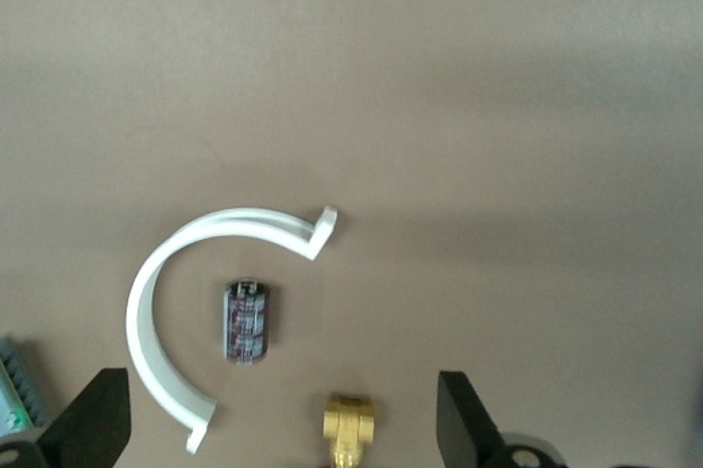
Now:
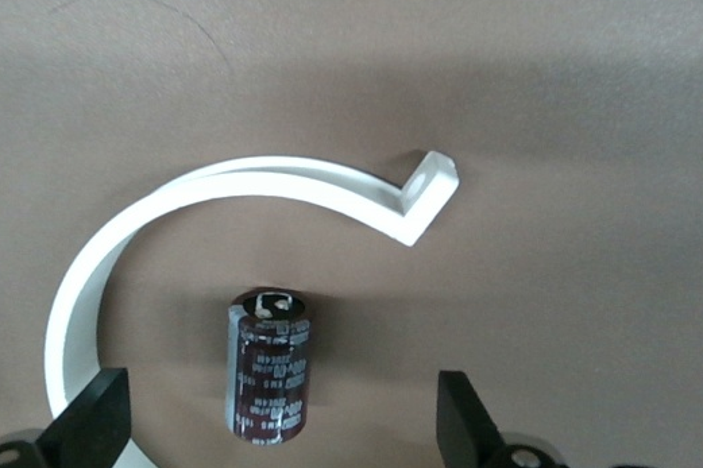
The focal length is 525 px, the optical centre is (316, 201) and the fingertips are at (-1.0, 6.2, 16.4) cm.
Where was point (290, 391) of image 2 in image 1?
[256, 336]
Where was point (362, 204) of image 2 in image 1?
[288, 238]
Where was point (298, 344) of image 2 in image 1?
[259, 310]
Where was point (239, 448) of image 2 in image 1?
[233, 372]
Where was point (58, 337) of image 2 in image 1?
[133, 312]
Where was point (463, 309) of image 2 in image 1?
[351, 292]
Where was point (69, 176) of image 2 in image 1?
[135, 223]
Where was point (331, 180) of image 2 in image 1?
[274, 223]
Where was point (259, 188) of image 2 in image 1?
[235, 230]
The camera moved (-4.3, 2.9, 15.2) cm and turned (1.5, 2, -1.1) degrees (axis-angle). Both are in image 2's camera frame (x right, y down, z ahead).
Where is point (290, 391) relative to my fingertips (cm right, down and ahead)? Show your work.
In image 1: (256, 336)
Lens distortion: small
Without the rotation = (256, 336) rotated by (-1.5, -2, 1.1) degrees = (234, 350)
Parallax in x = 234 - 290 = -56 px
Pixels from centre = 234 - 316 = -82 px
Depth = (focal length · move right - pixels from centre · move ahead) / parallax = (525 · (-4.3) - (-82) · 15.2) / (-56) = (-2257.5 - (-1246.4)) / (-56) = -1011.1 / (-56) = 18.1 cm
Right of the camera = (x - centre x) · depth / focal length = (290 - 316) · 18.1 / 525 = -0.9 cm
Down from the camera = (y - centre y) · depth / focal length = (391 - 201) · 18.1 / 525 = 6.6 cm
Offset = (right, down, depth) - fingertips = (-0.9, 6.6, 18.1) - (-1.0, 6.2, 16.4) = (0.1, 0.4, 1.7) cm
Between the fingers? no
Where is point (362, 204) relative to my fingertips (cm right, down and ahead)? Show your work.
In image 1: (288, 238)
Lens distortion: small
Without the rotation = (288, 238) rotated by (-1.5, -2, 1.1) degrees = (269, 251)
Parallax in x = 269 - 362 = -93 px
Pixels from centre = 269 - 316 = -47 px
Depth = (focal length · move right - pixels from centre · move ahead) / parallax = (525 · (-4.3) - (-47) · 15.2) / (-93) = (-2257.5 - (-714.4)) / (-93) = -1543.1 / (-93) = 16.6 cm
Right of the camera = (x - centre x) · depth / focal length = (362 - 316) · 16.6 / 525 = 1.5 cm
Down from the camera = (y - centre y) · depth / focal length = (204 - 201) · 16.6 / 525 = 0.1 cm
Offset = (right, down, depth) - fingertips = (1.5, 0.1, 16.6) - (-1.0, 6.2, 16.4) = (2.5, -6.1, 0.2) cm
Between the fingers? no
